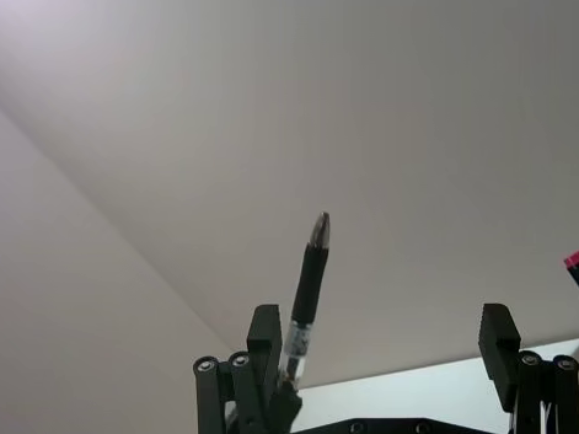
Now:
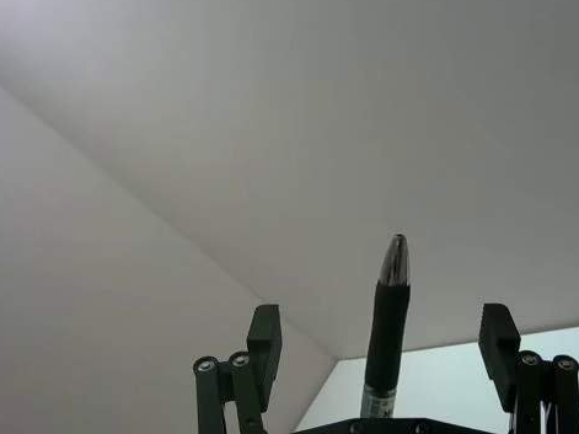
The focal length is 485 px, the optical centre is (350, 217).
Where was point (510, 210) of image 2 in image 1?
[432, 244]
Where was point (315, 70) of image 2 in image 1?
[284, 110]
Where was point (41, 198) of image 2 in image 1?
[7, 199]
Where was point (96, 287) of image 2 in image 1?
[47, 290]
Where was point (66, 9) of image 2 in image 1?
[72, 32]
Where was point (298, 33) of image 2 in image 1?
[273, 79]
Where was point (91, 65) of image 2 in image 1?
[83, 83]
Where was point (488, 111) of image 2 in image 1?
[418, 157]
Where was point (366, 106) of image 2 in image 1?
[323, 144]
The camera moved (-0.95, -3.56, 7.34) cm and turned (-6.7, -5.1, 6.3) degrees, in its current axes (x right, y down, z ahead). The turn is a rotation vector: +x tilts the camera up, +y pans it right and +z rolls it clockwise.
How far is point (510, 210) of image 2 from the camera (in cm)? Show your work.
Match in image 1: (432, 244)
Lens distortion: small
With the camera's turn undone = (432, 244) rotated by (6.7, 5.1, -6.3) degrees = (477, 175)
Shift in y = 175 - 210 = -35 px
Pixels from centre = 175 - 217 = -42 px
Depth = (focal length · move down - pixels from centre · move ahead) / shift = (485 · (-3.56) - (-42) · 7.34) / (-35) = (-1726.6 - (-308.28)) / (-35) = -1418.32 / (-35) = 40.5 cm
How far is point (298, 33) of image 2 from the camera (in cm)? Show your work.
Match in image 1: (273, 79)
Lens distortion: small
With the camera's turn undone = (273, 79) rotated by (6.7, 5.1, -6.3) degrees = (296, 25)
Shift in y = 25 - 33 = -8 px, too small to triangulate
Depth ≈ 38.8 cm
